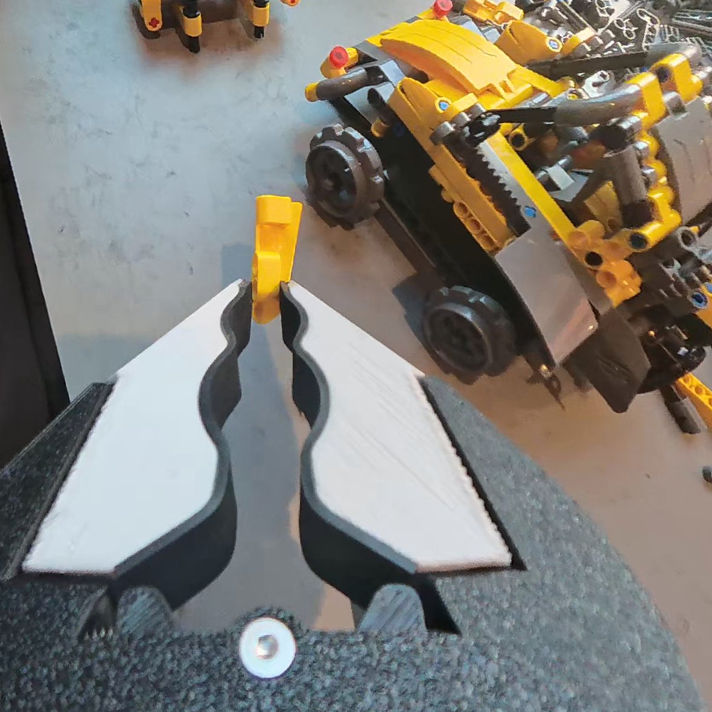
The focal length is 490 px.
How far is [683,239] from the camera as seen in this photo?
0.561ft

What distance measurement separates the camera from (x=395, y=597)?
0.06m

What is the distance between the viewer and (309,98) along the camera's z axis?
20.7cm

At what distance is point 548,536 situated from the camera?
74 mm

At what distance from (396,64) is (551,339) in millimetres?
124

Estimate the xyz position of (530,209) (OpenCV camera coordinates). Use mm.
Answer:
(59, -52, 181)

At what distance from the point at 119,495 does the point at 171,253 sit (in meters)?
0.14

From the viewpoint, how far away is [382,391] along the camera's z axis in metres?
0.10

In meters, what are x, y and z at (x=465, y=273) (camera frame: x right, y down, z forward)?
(0.042, -0.034, 0.206)

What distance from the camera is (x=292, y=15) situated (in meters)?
0.23

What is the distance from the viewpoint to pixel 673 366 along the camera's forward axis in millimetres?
207

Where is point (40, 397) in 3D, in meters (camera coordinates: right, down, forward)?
(-0.161, 0.022, 0.225)

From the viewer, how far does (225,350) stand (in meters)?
0.10

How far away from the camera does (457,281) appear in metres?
0.21

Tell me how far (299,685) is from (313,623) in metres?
0.14
